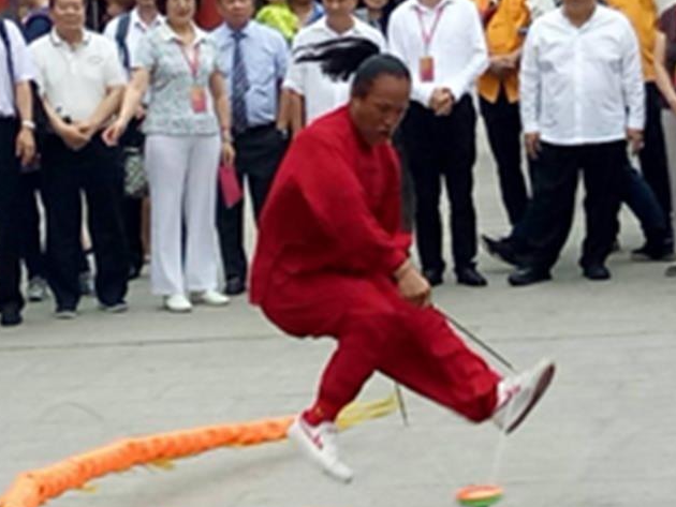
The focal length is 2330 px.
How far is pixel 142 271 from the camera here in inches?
539

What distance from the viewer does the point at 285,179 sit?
7.61m

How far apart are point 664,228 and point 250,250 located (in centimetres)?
275

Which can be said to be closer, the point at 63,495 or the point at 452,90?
the point at 63,495

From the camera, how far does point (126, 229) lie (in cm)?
1308

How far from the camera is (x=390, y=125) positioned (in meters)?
7.62

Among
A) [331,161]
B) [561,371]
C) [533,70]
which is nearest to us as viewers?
[331,161]

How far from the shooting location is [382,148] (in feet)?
25.4

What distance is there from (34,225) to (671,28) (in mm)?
3517

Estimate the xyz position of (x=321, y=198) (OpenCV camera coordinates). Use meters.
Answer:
(-0.05, -0.18, 7.49)

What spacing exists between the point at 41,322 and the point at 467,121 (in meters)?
2.48

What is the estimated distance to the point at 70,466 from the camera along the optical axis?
846cm

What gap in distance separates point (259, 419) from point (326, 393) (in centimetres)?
198

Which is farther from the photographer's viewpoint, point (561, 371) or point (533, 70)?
point (533, 70)

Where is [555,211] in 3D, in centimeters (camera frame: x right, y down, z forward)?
(113, -22, 1212)

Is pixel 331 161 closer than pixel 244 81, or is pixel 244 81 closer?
pixel 331 161

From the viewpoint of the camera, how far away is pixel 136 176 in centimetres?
1261

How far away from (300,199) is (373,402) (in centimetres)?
235

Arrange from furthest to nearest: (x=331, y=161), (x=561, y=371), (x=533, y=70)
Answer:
1. (x=533, y=70)
2. (x=561, y=371)
3. (x=331, y=161)

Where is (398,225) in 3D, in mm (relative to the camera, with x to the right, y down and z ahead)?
(205, -94, 7903)

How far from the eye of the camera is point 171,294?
12380 mm

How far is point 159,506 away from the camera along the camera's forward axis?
839 cm

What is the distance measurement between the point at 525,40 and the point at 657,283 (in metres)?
1.47
